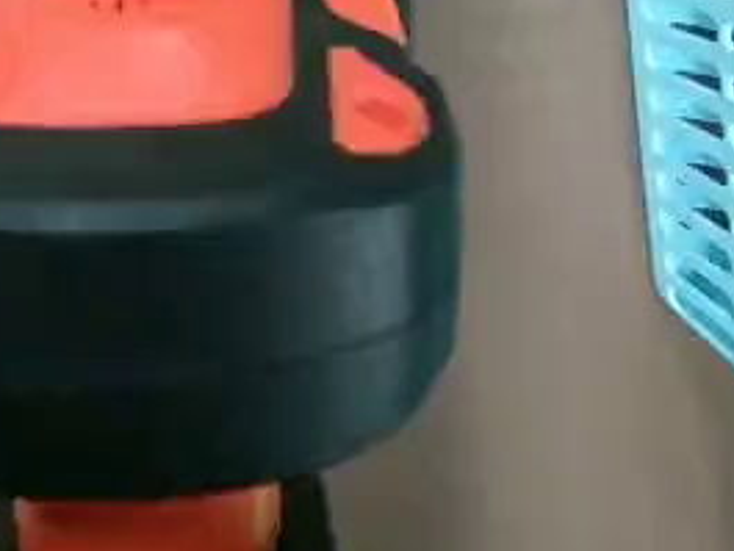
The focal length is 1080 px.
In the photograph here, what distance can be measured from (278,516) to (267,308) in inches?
1.98

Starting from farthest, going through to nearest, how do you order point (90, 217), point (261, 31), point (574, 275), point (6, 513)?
point (574, 275)
point (6, 513)
point (261, 31)
point (90, 217)

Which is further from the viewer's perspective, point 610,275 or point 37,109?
point 610,275

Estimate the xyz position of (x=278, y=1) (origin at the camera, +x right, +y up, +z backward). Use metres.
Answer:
(-0.010, 0.030, -0.114)

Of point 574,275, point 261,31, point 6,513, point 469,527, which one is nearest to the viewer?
point 261,31

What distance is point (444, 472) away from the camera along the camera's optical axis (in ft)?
1.730

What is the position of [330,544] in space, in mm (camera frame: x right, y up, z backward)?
(-5, -32, -131)

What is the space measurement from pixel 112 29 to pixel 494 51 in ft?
1.202

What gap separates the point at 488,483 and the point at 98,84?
46.3cm

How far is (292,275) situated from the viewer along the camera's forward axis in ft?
0.296

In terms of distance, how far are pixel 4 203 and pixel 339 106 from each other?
0.033 m

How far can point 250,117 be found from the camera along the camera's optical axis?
97mm

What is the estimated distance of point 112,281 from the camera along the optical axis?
8.7cm

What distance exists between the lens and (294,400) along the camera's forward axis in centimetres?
9.4

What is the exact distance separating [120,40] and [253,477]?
0.142 ft

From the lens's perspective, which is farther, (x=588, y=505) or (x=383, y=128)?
(x=588, y=505)

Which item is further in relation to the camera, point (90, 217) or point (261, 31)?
point (261, 31)

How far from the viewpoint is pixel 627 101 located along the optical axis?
483mm

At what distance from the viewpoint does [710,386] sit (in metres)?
0.558

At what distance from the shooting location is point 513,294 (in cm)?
50.2

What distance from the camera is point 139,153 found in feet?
0.298

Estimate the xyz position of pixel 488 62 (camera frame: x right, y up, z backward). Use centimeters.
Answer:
(5.0, 9.0, -45.5)
